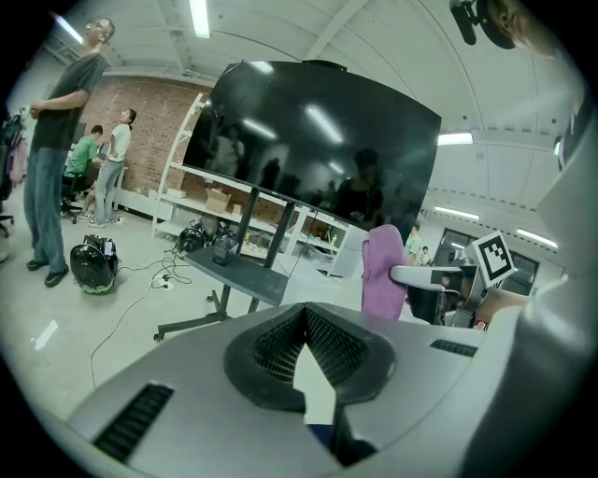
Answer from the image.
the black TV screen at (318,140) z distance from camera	53 cm.
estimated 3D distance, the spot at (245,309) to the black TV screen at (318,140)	139 cm.
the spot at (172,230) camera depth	155 cm.
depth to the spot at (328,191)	57 cm.
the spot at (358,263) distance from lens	304 cm.
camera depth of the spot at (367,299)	20 cm.
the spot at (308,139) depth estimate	53 cm.
